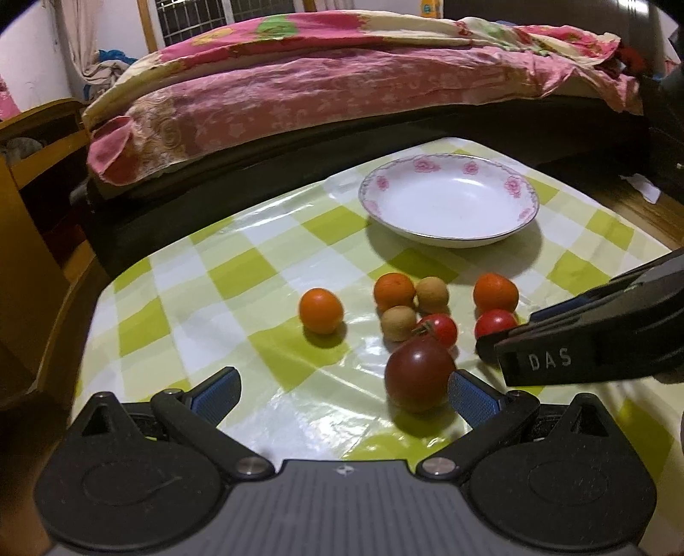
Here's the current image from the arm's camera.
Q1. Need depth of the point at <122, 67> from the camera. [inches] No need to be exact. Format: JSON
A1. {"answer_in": 57}

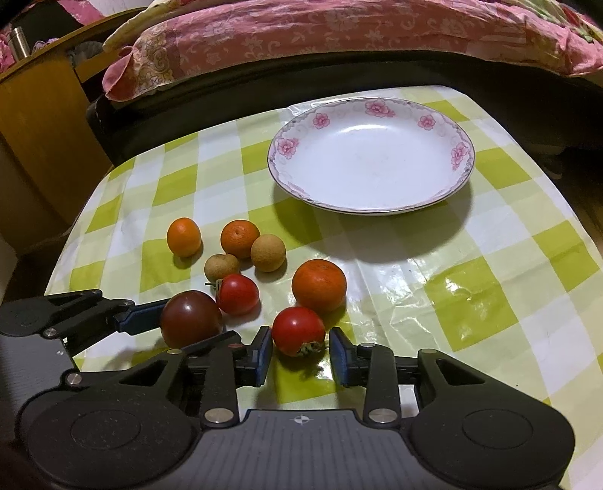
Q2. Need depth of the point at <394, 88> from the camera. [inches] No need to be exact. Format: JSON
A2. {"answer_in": 12}

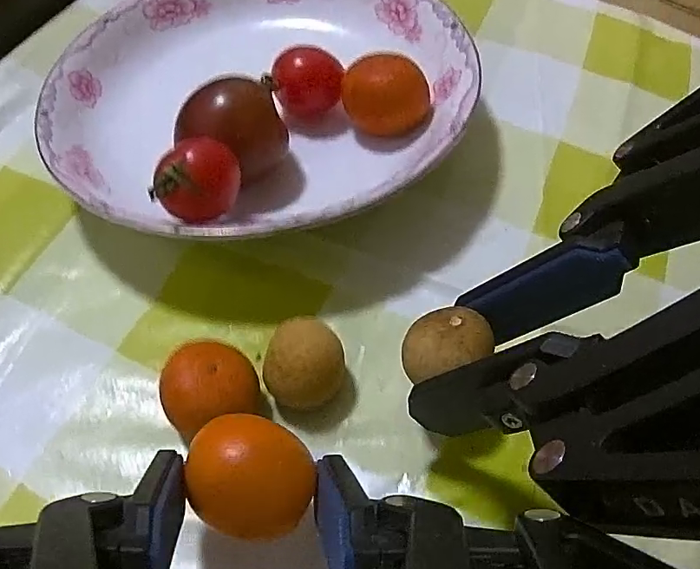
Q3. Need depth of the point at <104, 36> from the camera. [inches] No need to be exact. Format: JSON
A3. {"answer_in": 11}

